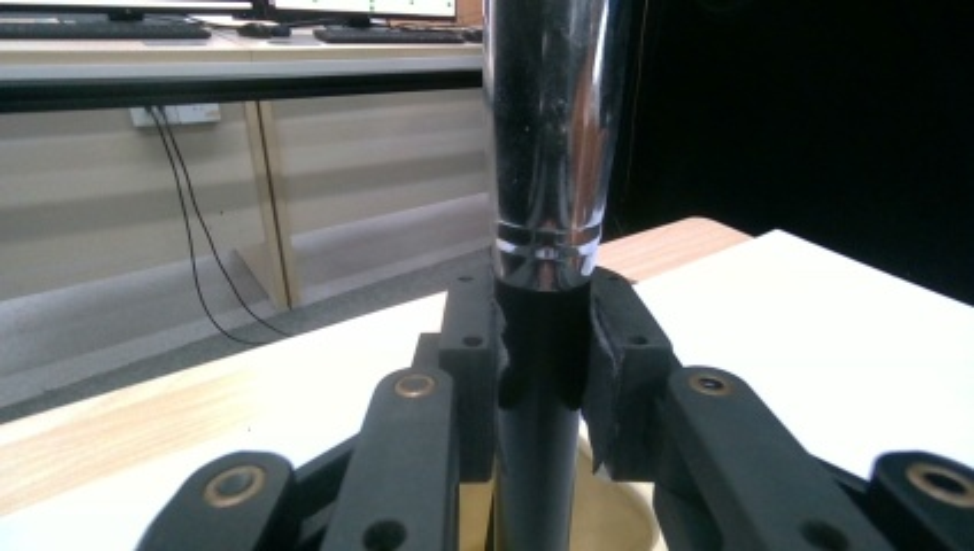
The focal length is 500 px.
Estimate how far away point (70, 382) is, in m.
1.159
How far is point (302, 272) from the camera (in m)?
1.579
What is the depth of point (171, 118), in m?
1.081
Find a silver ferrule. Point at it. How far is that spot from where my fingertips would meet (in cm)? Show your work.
Where the fingertips would meet: pixel (530, 308), depth ≈ 11.4 cm
Silver ferrule: pixel (552, 40), depth ≈ 6.8 cm
Forward = object depth - fingertip depth = 6.8 - 11.4 = -4.6 cm
Right of the fingertips ≈ -0.1 cm
Down from the fingertips ≈ -4.0 cm
Total distance = √(forward² + right² + down²) = √((-4.6)² + (-0.1)² + (-4.0)²) = 6.1 cm
